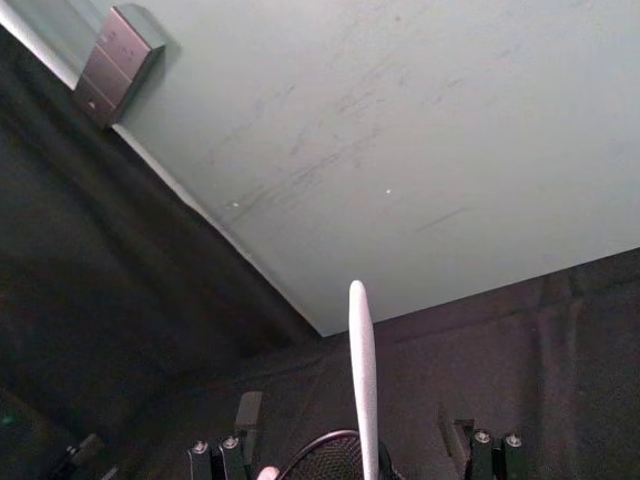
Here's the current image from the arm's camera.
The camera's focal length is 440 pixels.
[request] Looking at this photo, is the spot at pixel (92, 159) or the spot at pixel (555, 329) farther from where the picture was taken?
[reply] spot at pixel (92, 159)
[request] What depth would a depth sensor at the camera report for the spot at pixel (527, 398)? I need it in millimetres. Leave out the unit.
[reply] 306
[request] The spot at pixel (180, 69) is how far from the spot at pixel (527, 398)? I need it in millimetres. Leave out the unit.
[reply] 752
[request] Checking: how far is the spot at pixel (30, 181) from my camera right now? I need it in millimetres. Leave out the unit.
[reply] 861
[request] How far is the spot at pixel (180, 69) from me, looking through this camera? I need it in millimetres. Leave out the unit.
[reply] 785
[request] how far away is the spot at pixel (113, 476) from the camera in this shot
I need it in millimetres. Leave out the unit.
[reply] 438
